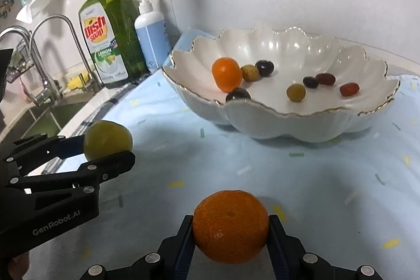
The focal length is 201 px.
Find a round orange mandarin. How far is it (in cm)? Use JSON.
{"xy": [231, 226], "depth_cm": 9.7}
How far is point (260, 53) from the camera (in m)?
0.304
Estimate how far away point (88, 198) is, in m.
0.090
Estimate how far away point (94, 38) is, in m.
0.263
